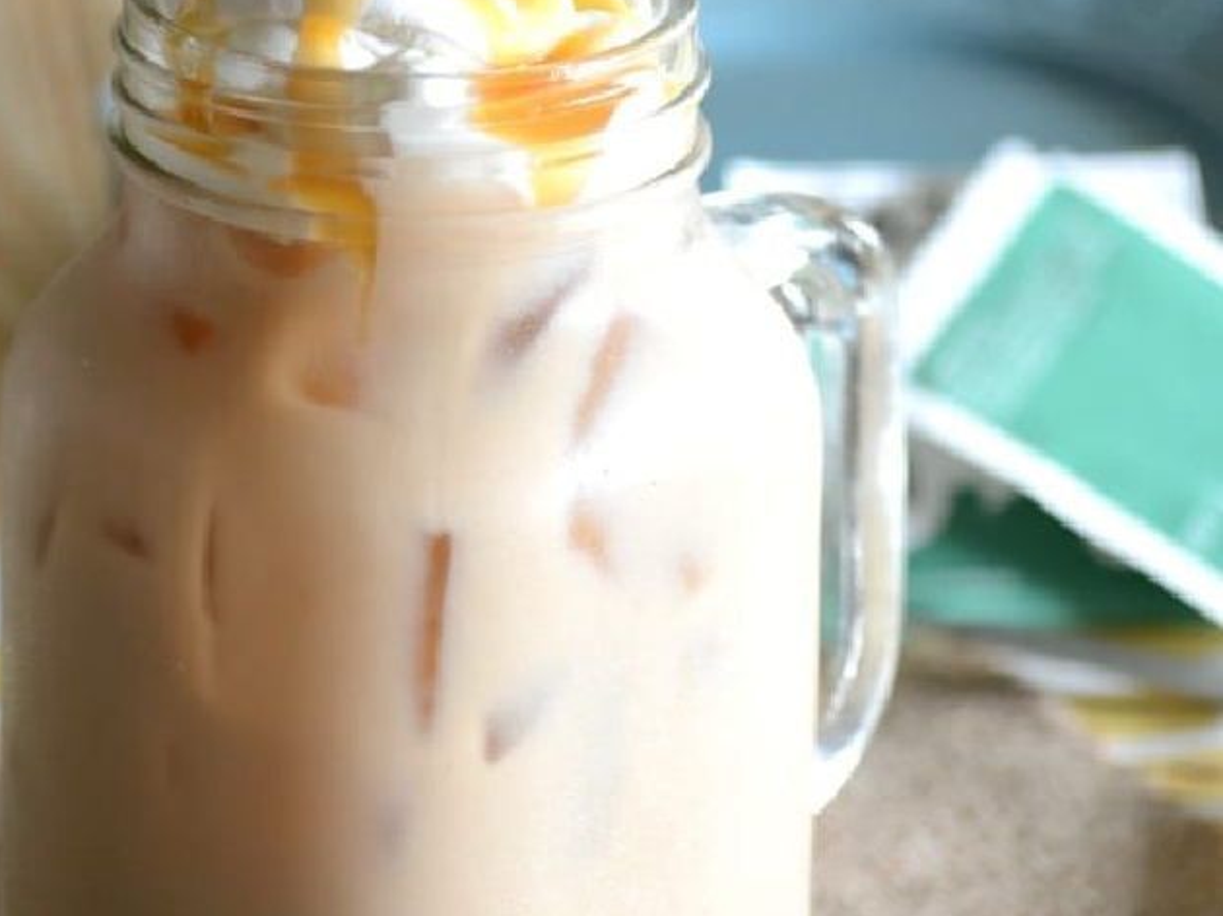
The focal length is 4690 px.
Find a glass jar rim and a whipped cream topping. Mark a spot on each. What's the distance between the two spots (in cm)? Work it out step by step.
Glass jar rim: pixel (389, 78), depth ≈ 46.7 cm
Whipped cream topping: pixel (408, 30), depth ≈ 47.3 cm
Difference in the image plane ≈ 0.6 cm
Depth difference = 47.3 − 46.7 = 0.6 cm
Total distance = √(difference in the image plane² + depth difference²) = √(0.6² + 0.6²) = 0.8 cm
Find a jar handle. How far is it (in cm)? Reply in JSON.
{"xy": [855, 447], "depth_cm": 55.8}
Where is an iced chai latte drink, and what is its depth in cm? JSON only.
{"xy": [420, 583], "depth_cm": 47.7}
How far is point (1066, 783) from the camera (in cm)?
61.2
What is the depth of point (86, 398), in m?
0.490
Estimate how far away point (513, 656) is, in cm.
48.2
